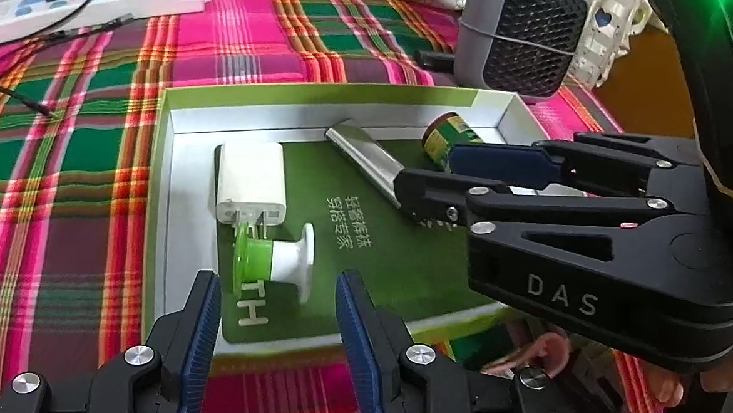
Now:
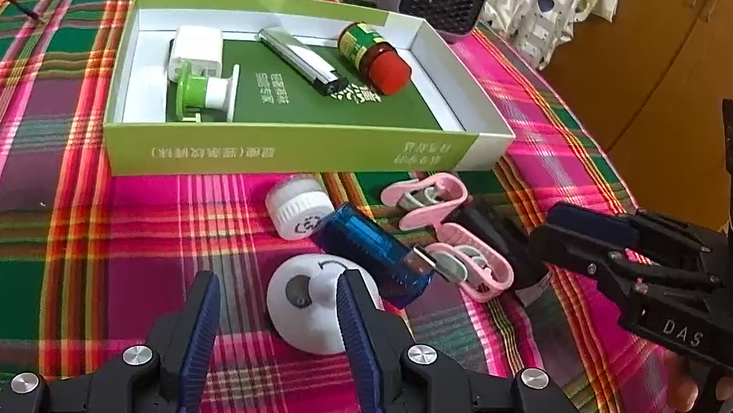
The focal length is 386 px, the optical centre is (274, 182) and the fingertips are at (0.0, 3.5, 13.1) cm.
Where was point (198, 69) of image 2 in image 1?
[257, 215]
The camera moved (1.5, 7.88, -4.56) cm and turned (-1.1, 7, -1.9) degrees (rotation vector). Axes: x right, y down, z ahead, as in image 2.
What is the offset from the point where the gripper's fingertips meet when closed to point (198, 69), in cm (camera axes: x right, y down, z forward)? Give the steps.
In image 1: (257, 215)
Lens distortion: small
Without the rotation = (257, 215) rotated by (1.1, -7, 1.9) degrees = (208, 207)
Disparity in y = 207 - 69 = 138 px
Pixels from centre = 207 - 182 = 25 px
Depth = (focal length * move down - pixels from centre * move ahead) / disparity = (386 * 7.88 - 25 * (-4.56)) / 138 = (3041.68 - (-114)) / 138 = 3155.68 / 138 = 22.9 cm
Right of the camera ≈ -4.7 cm
Down from the camera ≈ -6.9 cm
From the fingertips = (right, down, depth) - fingertips = (-4.7, -6.9, 22.9) - (0.0, 3.5, 13.1) = (-4.7, -10.4, 9.8) cm
Is that point where the fingertips would close? no
